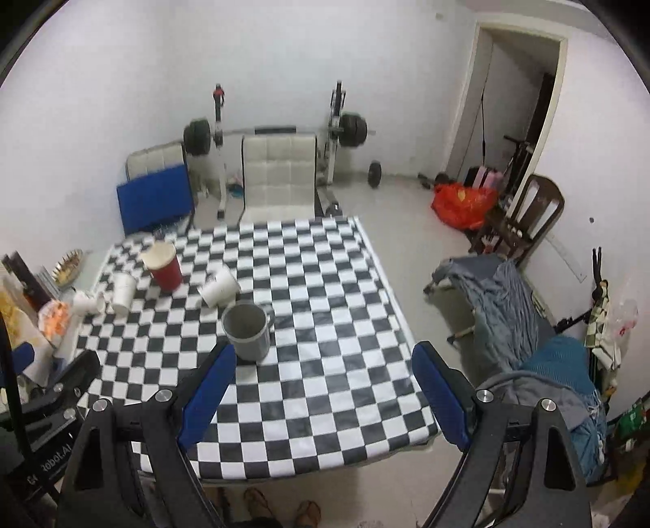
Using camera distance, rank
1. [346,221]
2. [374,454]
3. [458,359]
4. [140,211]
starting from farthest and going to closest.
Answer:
[458,359] → [140,211] → [346,221] → [374,454]

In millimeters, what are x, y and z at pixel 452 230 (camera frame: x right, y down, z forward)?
(1238, -440, 2156)

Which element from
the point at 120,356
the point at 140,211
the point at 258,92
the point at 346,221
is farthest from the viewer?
the point at 258,92

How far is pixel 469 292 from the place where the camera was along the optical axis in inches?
48.16

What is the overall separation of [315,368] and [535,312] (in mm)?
1579

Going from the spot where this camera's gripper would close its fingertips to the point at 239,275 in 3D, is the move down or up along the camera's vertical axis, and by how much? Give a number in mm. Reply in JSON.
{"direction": "up", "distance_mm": 40}

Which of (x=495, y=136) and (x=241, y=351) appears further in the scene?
(x=495, y=136)

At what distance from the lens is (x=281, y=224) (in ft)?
2.522

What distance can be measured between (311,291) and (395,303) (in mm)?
208

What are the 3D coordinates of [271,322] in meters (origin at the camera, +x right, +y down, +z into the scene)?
(-0.113, 0.100, 0.531)

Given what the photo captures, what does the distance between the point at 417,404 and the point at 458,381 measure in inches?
17.01

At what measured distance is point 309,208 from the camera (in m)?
1.363

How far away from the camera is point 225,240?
0.699m

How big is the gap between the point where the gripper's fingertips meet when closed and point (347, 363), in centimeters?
38.6

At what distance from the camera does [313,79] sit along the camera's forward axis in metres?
1.724

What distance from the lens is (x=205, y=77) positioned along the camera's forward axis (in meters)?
1.457

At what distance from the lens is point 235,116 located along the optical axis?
1819mm

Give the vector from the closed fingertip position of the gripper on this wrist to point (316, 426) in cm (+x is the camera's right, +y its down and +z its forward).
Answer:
(-1.4, 23.2, 26.5)

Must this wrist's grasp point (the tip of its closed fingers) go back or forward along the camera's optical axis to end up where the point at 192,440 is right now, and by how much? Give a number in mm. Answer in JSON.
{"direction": "back", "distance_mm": 66}

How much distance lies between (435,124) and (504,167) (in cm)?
145.6

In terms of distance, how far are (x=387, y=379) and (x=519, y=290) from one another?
57.38 inches

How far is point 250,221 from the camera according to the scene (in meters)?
1.250

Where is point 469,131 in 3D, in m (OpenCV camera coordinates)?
(1.728, -1.719, 2.237)

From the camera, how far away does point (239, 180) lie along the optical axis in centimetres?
212.3

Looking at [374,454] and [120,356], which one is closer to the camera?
[374,454]

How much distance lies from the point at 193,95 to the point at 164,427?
2.455 meters

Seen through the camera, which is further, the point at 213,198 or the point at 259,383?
the point at 213,198
